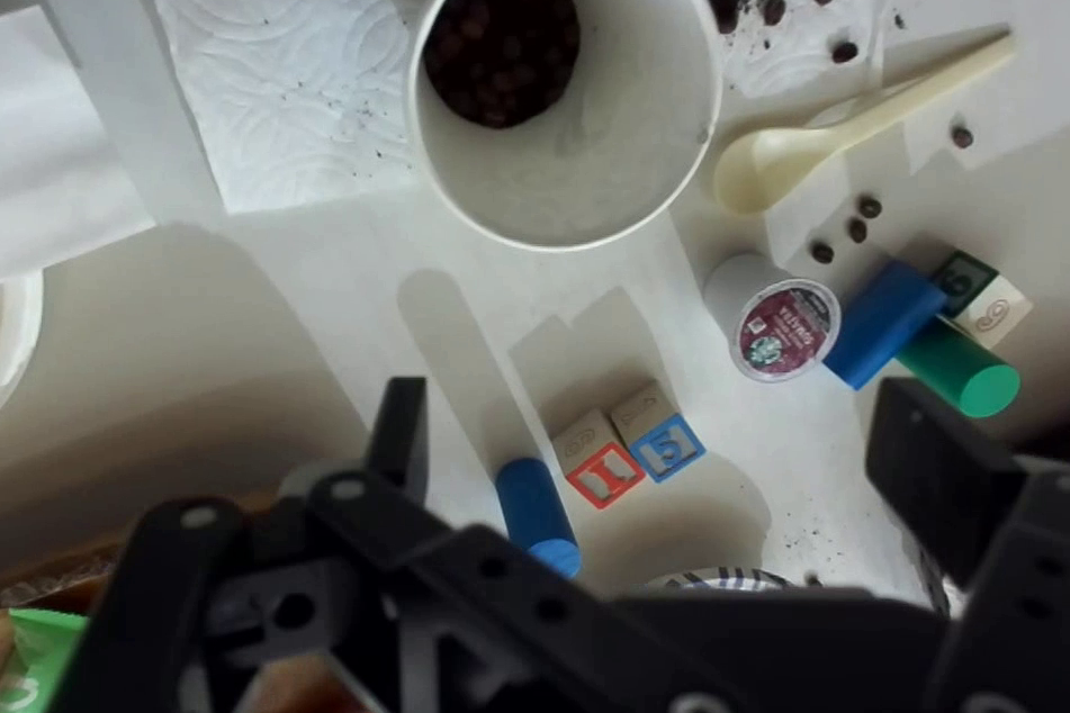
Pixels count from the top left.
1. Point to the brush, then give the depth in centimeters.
This photo doesn't show any brush.
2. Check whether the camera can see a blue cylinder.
yes
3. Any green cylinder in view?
yes
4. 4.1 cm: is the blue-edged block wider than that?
no
